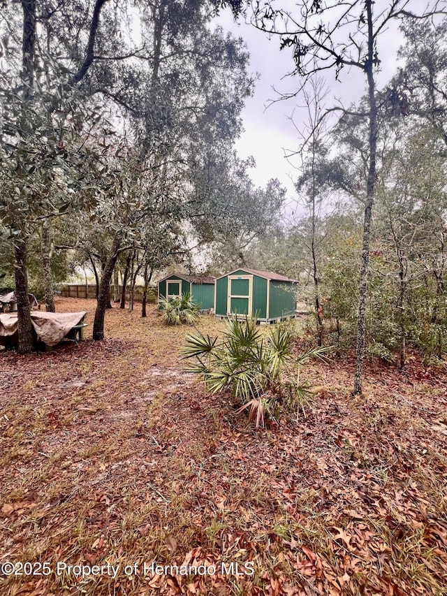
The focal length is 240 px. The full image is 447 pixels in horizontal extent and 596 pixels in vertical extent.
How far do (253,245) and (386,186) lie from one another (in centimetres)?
1355

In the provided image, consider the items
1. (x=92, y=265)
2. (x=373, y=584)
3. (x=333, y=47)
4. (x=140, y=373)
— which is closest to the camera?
(x=373, y=584)

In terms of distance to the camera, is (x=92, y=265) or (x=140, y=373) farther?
(x=92, y=265)

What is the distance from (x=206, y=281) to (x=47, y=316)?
29.6 ft

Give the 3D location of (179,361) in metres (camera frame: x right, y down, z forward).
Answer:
(-0.99, 1.42, 5.32)

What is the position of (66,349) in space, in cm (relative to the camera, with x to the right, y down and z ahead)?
(-383, 126, 581)

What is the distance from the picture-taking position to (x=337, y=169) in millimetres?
7328

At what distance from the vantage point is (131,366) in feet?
16.4

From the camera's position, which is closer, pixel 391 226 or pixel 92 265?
pixel 391 226

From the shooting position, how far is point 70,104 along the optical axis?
7.40ft

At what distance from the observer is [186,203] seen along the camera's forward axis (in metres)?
6.18

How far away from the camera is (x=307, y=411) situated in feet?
10.2

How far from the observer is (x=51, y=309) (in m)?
9.79

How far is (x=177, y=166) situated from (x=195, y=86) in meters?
1.66

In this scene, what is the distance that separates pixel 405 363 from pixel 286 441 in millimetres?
3711

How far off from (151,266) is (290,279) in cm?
723

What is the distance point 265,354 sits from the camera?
3.18 m

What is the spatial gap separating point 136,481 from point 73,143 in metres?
3.41

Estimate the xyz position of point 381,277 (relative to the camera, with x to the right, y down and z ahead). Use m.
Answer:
(2.98, -0.39, 4.48)

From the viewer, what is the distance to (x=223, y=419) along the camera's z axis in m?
3.00

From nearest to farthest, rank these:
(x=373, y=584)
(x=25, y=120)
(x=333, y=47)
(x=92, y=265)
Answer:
(x=373, y=584) < (x=25, y=120) < (x=333, y=47) < (x=92, y=265)

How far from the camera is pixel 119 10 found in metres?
4.27

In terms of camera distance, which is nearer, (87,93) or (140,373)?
(87,93)
